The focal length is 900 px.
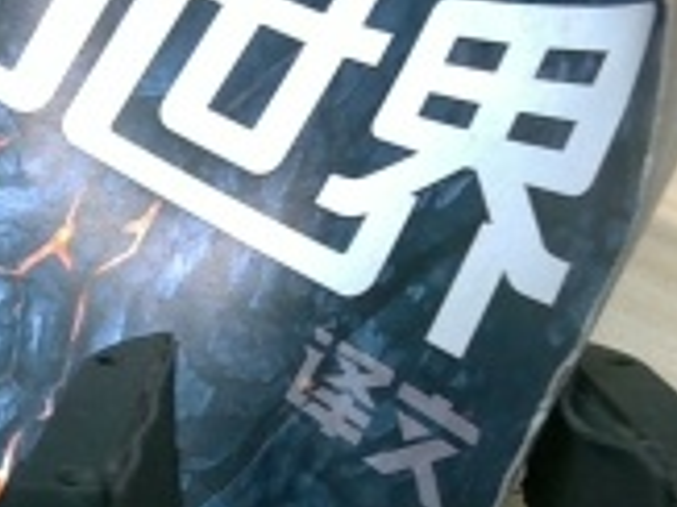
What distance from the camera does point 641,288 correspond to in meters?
0.179

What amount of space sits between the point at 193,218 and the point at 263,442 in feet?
0.105

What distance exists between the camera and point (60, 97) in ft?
0.412

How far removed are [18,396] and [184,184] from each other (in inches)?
1.52

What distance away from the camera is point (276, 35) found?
4.87 inches

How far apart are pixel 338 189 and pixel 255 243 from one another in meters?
0.013

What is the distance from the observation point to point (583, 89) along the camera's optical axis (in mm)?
101

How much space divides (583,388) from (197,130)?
6.2 cm

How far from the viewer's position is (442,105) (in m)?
0.111

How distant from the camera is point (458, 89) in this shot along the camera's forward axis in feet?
0.359

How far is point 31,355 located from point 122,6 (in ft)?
0.164

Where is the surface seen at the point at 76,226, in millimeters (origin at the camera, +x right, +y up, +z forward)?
(-37, 4, 125)

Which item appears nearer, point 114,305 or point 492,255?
point 492,255

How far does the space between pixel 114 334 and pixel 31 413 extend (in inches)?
0.68

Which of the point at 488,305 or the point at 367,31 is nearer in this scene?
the point at 488,305

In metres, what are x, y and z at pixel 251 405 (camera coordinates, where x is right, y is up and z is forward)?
(-0.011, -0.019, 0.114)

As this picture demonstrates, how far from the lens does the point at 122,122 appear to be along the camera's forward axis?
125 millimetres

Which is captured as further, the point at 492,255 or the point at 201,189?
the point at 201,189

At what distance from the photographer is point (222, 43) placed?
4.91 inches

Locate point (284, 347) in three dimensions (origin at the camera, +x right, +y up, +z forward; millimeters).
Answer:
(-7, -12, 113)

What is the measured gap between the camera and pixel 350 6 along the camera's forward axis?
0.399 feet
